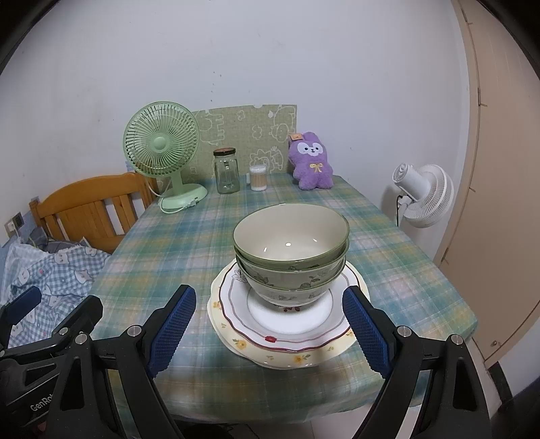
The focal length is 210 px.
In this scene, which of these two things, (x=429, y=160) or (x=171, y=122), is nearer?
(x=171, y=122)

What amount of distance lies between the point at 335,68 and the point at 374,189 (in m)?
0.549

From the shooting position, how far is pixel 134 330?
0.067 metres

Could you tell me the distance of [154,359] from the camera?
58 mm

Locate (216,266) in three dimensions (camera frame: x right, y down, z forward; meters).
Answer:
(-0.093, 0.063, 0.360)

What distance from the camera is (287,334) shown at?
215mm

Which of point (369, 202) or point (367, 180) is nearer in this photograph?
point (369, 202)

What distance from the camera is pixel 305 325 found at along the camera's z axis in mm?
228

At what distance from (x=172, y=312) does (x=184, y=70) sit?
0.778 meters

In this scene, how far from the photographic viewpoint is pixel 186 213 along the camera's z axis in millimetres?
545

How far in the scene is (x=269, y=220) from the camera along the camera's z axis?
0.261 metres

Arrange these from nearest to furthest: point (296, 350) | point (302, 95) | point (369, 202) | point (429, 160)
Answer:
point (296, 350), point (369, 202), point (302, 95), point (429, 160)

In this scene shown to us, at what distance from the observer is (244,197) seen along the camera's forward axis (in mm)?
617

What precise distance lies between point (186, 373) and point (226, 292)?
0.391ft

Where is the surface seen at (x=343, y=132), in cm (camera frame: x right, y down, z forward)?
(28.9, -38.2, 70.3)

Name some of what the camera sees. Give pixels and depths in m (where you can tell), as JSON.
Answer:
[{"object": "white fan", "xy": [425, 193], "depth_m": 0.640}, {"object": "green desk fan", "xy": [162, 156], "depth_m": 0.463}, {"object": "purple plush", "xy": [313, 160], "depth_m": 0.631}, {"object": "glass jar", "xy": [226, 171]}, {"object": "plaid table", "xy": [176, 250], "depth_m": 0.405}, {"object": "cotton-swab tub", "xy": [257, 177], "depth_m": 0.635}]

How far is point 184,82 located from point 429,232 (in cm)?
149.3

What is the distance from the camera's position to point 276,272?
17.6cm
